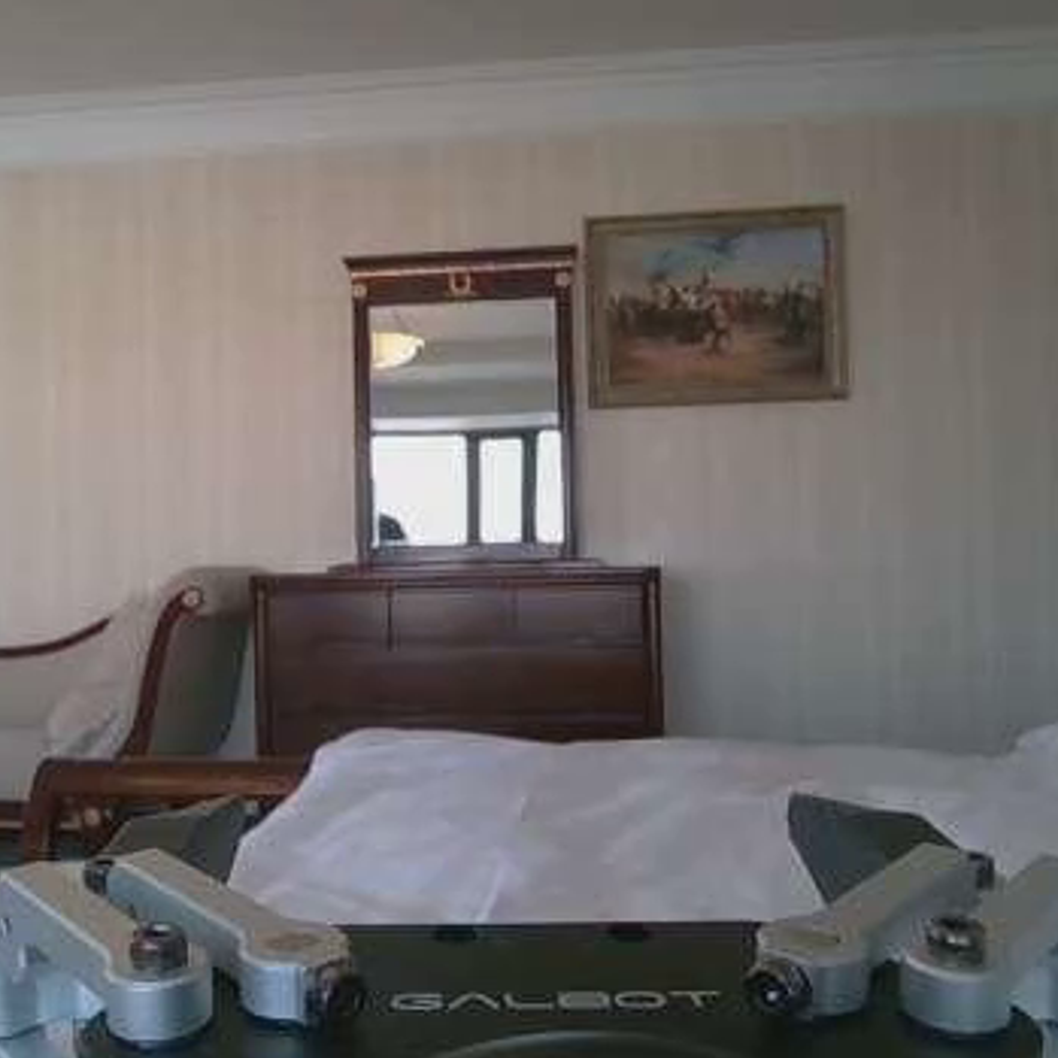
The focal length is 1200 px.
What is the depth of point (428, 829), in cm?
117.8
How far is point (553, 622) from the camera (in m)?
3.306
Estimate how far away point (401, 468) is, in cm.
380.1
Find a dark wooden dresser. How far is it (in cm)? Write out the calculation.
Location: (471, 650)
Edge pixels: (258, 664), (660, 645)
Apparent span = √((660 - 258)² + (664 - 645)²) = 402 px
Real span ≈ 113.0 cm
Distance from the camera = focal length · real span / apparent span = 1200 · 113.0 / 402 = 337.3 cm
